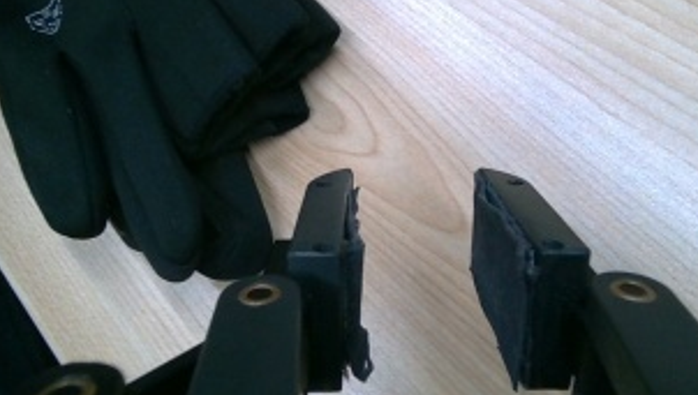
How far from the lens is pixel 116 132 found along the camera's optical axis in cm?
15.1

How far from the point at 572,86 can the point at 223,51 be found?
0.11 meters

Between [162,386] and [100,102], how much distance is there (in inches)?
4.60

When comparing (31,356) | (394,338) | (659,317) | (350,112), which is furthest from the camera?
(31,356)

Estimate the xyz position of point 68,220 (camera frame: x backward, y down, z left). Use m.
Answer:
(-0.144, 0.006, 0.078)

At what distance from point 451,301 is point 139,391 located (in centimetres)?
9.7

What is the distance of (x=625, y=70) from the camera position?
14.8 cm

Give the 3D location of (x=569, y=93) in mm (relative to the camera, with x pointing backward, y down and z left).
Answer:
(-150, -32, -68)

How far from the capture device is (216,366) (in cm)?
5.7

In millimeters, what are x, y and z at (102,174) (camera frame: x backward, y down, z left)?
(-149, -7, 71)

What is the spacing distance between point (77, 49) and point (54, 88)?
0.054 ft

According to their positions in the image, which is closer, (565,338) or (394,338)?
(565,338)

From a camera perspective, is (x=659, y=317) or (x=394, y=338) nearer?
(x=659, y=317)

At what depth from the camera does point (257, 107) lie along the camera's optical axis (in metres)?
0.16

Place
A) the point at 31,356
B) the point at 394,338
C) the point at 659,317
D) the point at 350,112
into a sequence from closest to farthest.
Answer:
the point at 659,317 < the point at 394,338 < the point at 350,112 < the point at 31,356

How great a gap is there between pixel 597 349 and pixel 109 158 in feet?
0.45

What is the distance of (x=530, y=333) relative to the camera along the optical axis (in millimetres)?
74

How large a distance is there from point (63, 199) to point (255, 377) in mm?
115

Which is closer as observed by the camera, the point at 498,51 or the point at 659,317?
the point at 659,317

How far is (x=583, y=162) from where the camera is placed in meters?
0.14

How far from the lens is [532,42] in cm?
15.7

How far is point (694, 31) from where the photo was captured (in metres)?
0.15

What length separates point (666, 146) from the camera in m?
0.14
